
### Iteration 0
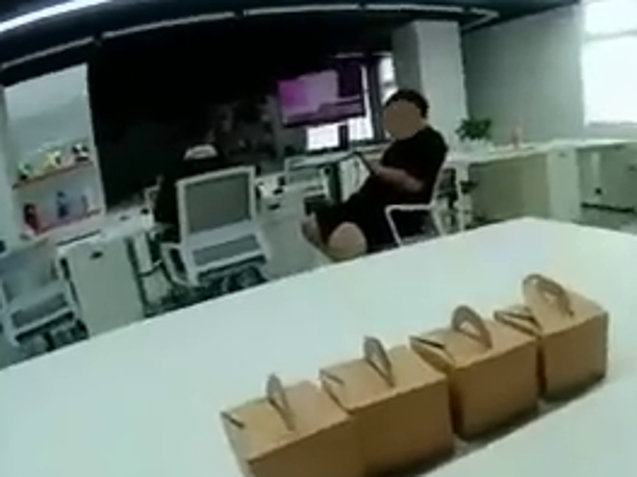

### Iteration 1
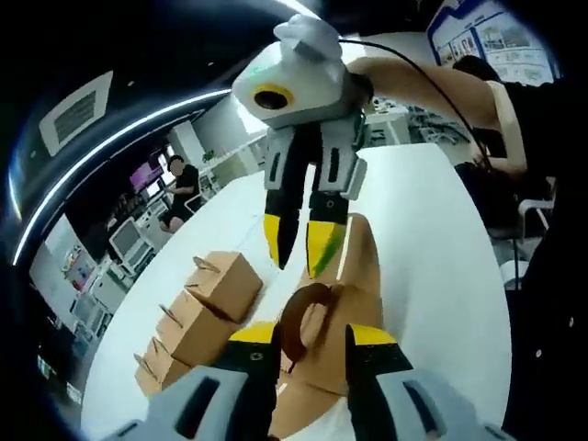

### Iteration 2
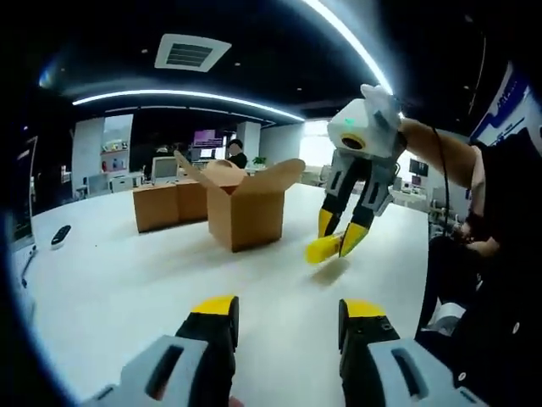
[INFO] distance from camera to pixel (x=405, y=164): 3.7 meters.
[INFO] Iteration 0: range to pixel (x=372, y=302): 0.9 meters.
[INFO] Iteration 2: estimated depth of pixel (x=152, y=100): 2.8 meters.
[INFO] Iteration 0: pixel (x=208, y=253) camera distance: 2.7 meters.
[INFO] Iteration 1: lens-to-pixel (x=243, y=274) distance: 0.3 meters.
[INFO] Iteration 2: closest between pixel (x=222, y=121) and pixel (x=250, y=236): Pixel (x=250, y=236).
